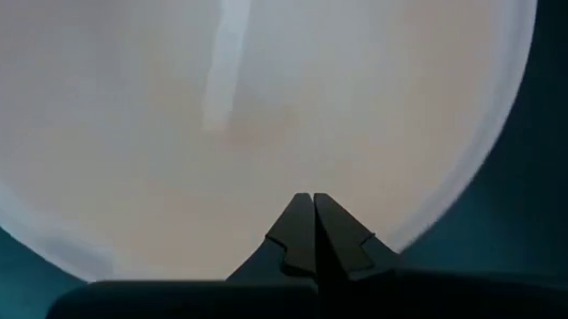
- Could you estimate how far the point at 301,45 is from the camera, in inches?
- Around 6.2 in.
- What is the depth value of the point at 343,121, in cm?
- Around 16.3 cm.
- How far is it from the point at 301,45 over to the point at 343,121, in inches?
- Around 1.6 in.
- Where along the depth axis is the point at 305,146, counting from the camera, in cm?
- Around 16.4 cm.
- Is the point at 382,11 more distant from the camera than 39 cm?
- Nope.
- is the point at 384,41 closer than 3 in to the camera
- Nope.
